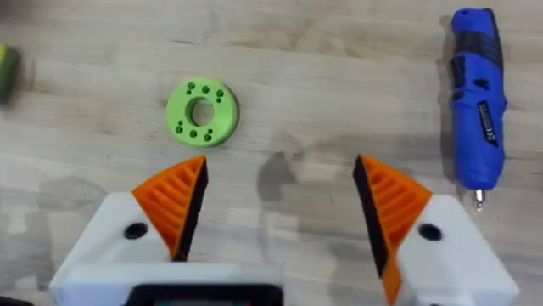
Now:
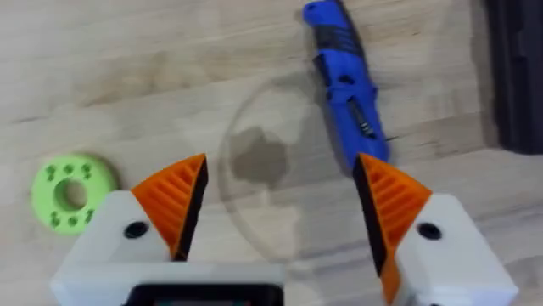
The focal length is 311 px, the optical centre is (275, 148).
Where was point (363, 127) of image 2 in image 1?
[488, 131]
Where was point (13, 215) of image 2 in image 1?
[141, 116]
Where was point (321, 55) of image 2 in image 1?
[462, 57]
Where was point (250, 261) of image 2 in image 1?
[327, 227]
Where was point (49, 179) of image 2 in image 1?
[187, 93]
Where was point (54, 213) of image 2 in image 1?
[181, 122]
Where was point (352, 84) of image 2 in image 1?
[486, 90]
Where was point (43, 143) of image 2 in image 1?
[188, 65]
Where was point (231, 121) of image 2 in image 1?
[352, 94]
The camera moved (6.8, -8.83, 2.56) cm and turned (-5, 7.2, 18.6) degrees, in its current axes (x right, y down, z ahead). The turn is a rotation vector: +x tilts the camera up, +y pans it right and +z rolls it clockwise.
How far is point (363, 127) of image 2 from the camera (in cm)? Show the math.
Same point in image 1: (488, 131)
Lens distortion: small
Corrected for the turn = (488, 131) rotated by (5, -7.2, -18.6) degrees = (419, 49)
Parallax in y = 49 - 127 = -78 px
Pixels from centre = 49 - 148 = -99 px
Depth = (focal length · move down - pixels from centre · move ahead) / parallax = (311 · (-8.83) - (-99) · 2.56) / (-78) = (-2746.13 - (-253.44)) / (-78) = -2492.69 / (-78) = 32.0 cm
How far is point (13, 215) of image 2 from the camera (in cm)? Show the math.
Same point in image 1: (141, 116)
Lens distortion: small
Corrected for the turn = (141, 116) rotated by (5, -7.2, -18.6) degrees = (83, 140)
Parallax in y = 140 - 215 = -75 px
Pixels from centre = 140 - 148 = -8 px
Depth = (focal length · move down - pixels from centre · move ahead) / parallax = (311 · (-8.83) - (-8) · 2.56) / (-75) = (-2746.13 - (-20.48)) / (-75) = -2725.65 / (-75) = 36.3 cm
